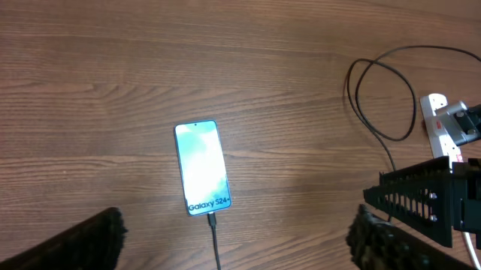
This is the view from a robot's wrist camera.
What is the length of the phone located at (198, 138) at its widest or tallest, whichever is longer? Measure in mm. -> 156 mm
